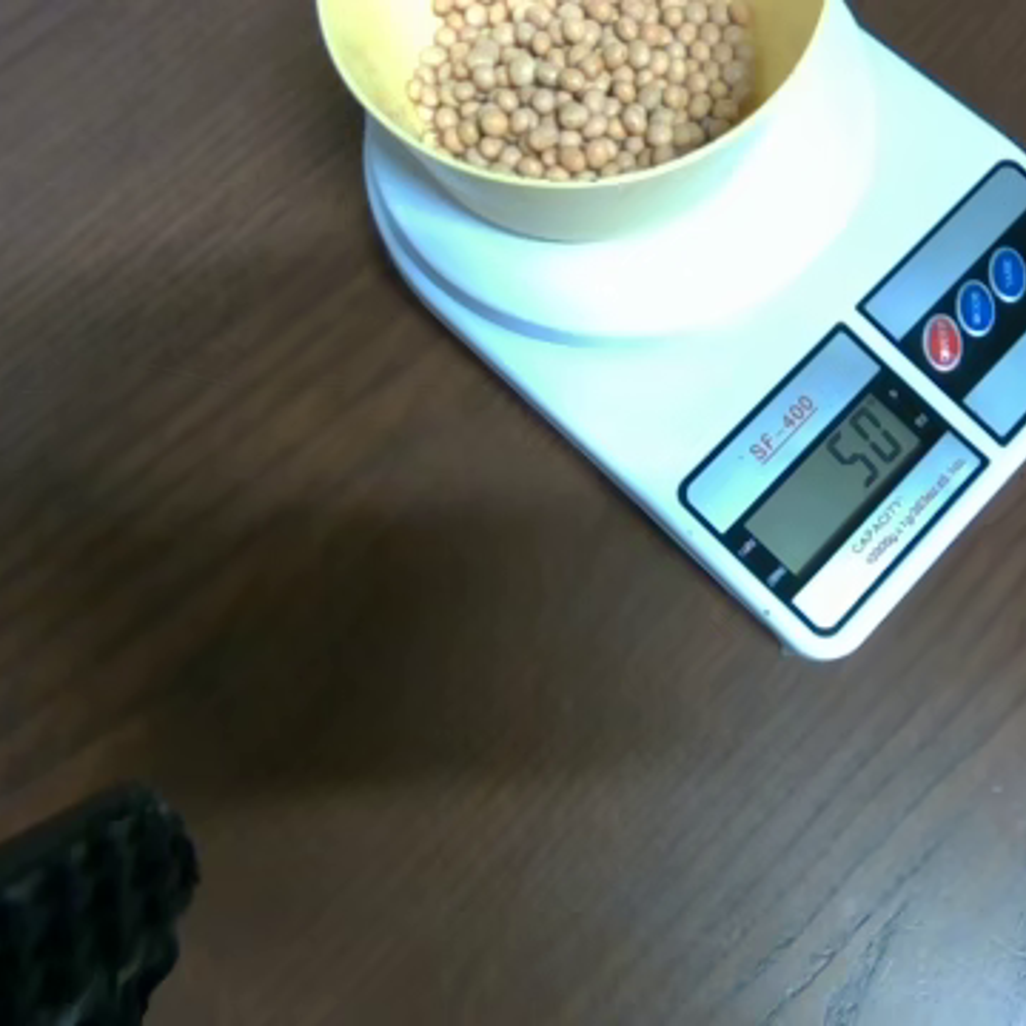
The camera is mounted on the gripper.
Which way should the display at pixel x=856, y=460 slide to get closer to the centre of the photo, left or right?

left

Sharing only one half of the picture, right or left, which half would mostly show the display?

right

